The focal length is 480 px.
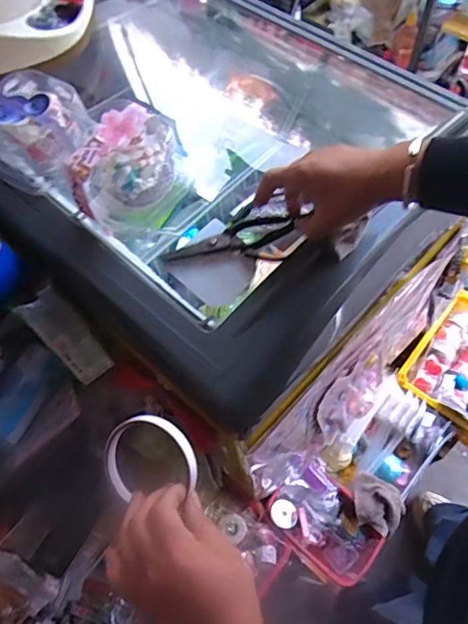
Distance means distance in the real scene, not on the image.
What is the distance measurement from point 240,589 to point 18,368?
0.40 m

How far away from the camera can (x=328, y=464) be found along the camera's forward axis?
3.257ft

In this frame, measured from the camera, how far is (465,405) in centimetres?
101.3

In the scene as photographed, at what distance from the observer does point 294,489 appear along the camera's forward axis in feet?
3.09

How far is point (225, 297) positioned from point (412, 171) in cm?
21.8

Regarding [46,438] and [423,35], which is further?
[423,35]

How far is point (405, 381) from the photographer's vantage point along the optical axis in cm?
102.5

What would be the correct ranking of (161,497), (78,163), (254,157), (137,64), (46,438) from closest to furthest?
(161,497)
(78,163)
(46,438)
(254,157)
(137,64)

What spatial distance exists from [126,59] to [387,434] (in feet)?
3.12

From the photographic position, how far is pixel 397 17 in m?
1.52

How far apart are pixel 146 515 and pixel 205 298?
0.764ft

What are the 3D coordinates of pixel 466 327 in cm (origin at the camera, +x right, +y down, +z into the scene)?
(51.9, 3.5, 108.1)

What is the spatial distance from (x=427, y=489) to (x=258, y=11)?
3.639 feet

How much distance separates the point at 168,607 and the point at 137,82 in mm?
1009

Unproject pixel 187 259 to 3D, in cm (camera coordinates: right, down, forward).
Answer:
(-4.9, -5.6, 50.9)

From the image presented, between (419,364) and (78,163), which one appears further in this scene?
(419,364)

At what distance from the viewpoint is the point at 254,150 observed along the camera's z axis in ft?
2.95

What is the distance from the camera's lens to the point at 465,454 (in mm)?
1208

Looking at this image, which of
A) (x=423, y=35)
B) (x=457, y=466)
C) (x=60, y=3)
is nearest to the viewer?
(x=60, y=3)

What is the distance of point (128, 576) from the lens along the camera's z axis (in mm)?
352

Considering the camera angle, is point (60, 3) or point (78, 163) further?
point (60, 3)

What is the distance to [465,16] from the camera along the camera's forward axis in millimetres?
1237

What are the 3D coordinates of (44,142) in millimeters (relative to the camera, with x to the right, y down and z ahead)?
(-225, -201, 574)
